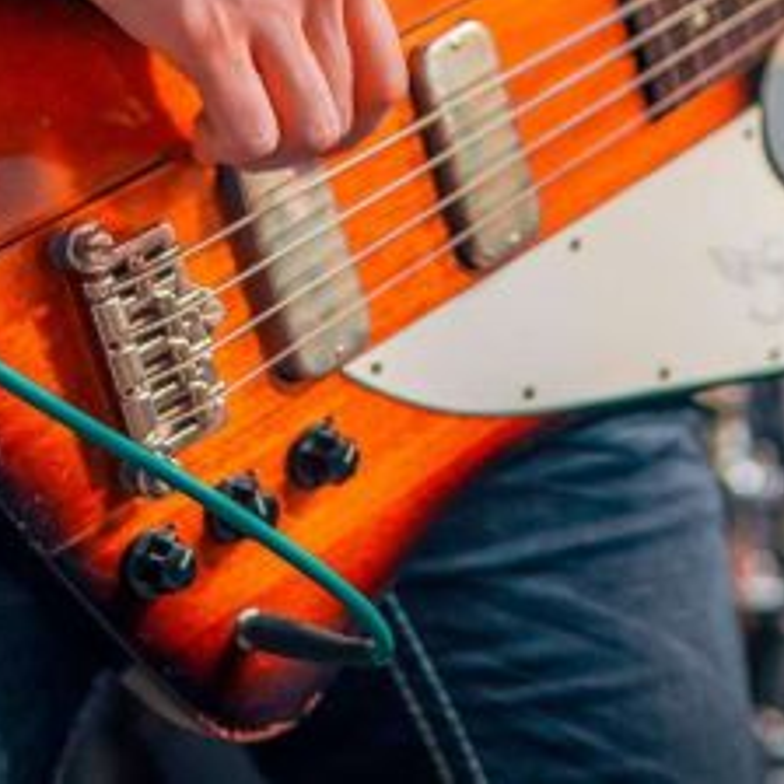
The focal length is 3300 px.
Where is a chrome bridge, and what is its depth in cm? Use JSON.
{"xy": [148, 334], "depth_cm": 119.7}
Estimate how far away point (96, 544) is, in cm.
118.2
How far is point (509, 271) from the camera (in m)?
1.357
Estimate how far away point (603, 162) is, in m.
1.409
